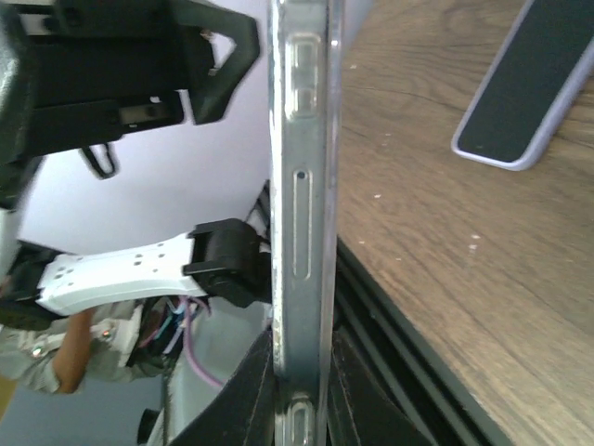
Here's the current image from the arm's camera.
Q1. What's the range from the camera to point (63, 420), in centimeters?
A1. Roughly 267.7 centimeters.

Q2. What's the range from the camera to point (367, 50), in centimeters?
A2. Roughly 53.9 centimeters.

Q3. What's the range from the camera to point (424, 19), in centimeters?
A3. Roughly 43.9 centimeters.

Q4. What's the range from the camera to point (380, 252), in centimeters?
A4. Roughly 37.7 centimeters.

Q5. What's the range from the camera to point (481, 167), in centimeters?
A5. Roughly 30.3 centimeters.

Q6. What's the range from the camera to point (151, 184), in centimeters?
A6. Roughly 66.7 centimeters.

